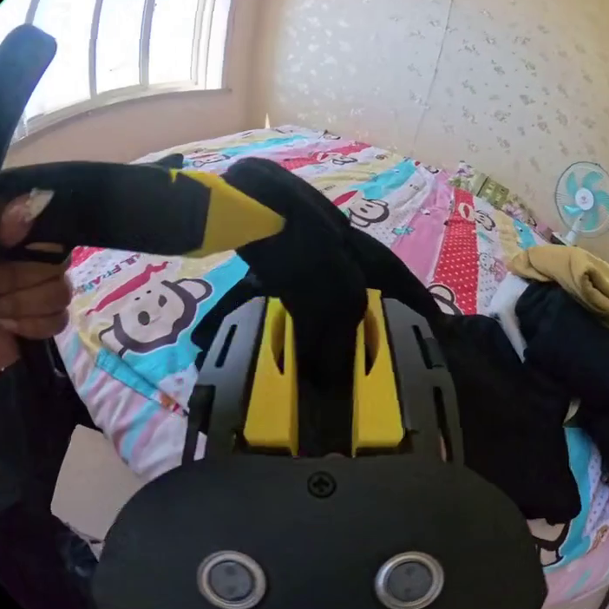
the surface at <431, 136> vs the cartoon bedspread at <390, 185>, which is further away The surface at <431, 136>
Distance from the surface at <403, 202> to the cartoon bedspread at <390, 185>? 15.2 centimeters
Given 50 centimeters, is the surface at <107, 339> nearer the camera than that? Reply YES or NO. YES
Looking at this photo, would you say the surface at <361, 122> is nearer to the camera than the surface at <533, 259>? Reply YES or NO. NO
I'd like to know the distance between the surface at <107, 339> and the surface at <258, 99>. 206.9 centimeters
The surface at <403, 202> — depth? 72.5 centimeters
